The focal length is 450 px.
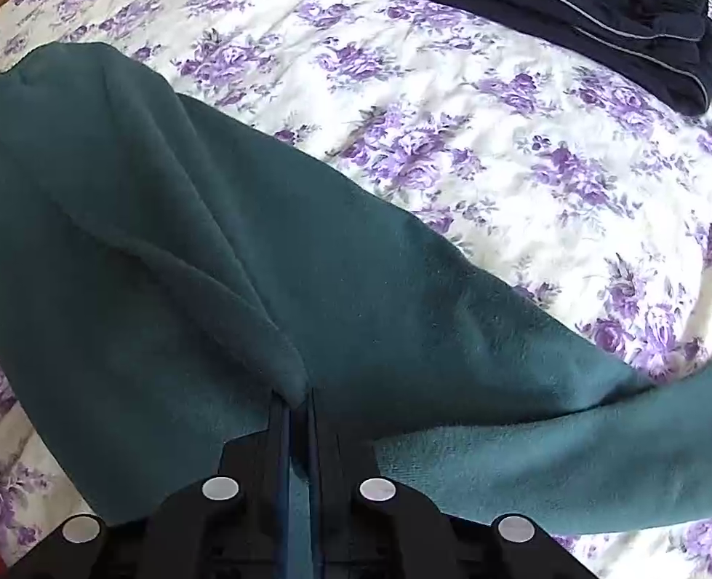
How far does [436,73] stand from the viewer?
257 mm

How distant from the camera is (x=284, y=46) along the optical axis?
0.28m

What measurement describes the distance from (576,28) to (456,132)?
0.16 m

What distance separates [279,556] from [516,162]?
0.692ft

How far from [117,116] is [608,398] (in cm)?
28.2

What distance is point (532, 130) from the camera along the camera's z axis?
8.99 inches

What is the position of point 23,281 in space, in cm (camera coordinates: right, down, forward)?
(-16.2, -0.4, 17.6)

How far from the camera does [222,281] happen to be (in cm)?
16.6

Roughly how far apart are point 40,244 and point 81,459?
11.3cm

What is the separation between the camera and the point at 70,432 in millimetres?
146

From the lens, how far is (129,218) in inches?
7.39

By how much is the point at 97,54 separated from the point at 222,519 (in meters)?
0.32

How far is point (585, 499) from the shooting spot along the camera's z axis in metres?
0.13

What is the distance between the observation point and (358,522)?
0.231 feet

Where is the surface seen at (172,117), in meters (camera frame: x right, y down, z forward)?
(-0.098, -0.095, 0.218)

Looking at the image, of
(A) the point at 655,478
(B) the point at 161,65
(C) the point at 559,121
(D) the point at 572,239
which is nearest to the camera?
(A) the point at 655,478

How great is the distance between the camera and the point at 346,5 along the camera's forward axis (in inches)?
11.98

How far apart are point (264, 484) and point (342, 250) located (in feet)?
0.36

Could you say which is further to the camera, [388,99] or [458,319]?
[388,99]

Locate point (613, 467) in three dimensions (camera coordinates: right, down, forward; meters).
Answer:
(0.093, 0.061, 0.130)

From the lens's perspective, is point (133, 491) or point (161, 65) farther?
point (161, 65)

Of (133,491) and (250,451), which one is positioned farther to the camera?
(133,491)

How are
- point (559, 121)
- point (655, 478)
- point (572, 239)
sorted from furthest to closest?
point (559, 121) → point (572, 239) → point (655, 478)
